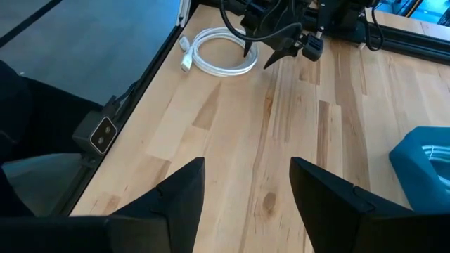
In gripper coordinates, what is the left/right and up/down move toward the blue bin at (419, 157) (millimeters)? 260 mm right; 98 mm down
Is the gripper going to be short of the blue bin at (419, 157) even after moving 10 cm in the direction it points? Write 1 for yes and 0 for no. 1
